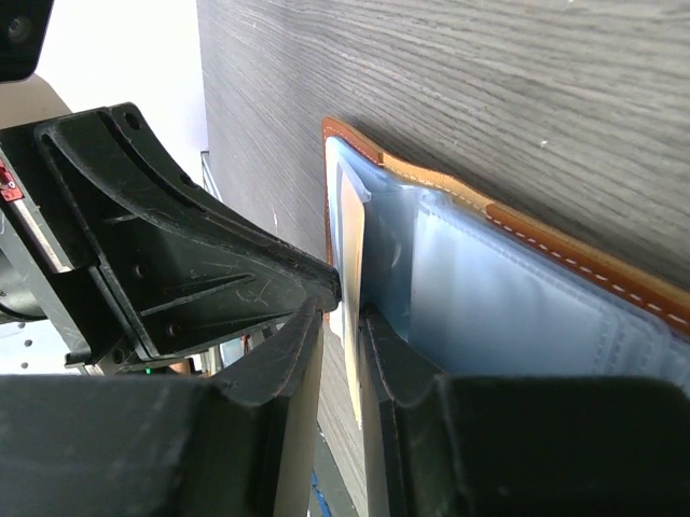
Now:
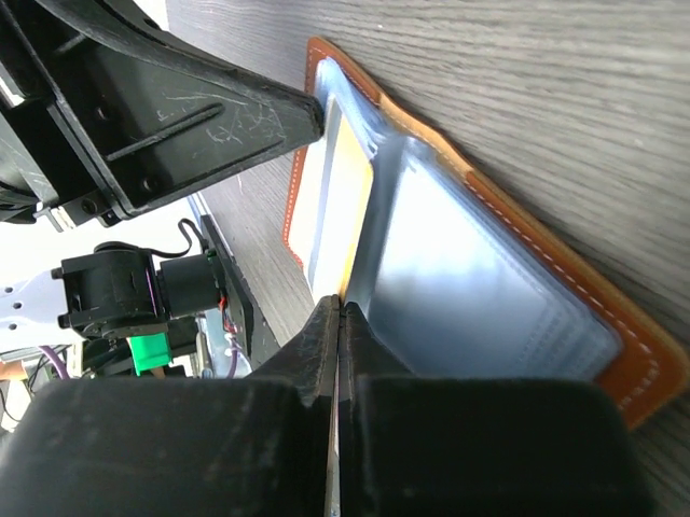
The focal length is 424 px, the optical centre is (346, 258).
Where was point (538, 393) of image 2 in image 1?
on the gripper
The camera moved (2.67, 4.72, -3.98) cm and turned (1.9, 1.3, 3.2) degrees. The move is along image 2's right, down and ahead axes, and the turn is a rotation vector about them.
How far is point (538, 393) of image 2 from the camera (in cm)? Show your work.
In image 1: it moves with the camera, so can't triangulate
Depth by eye ≈ 3.4 cm
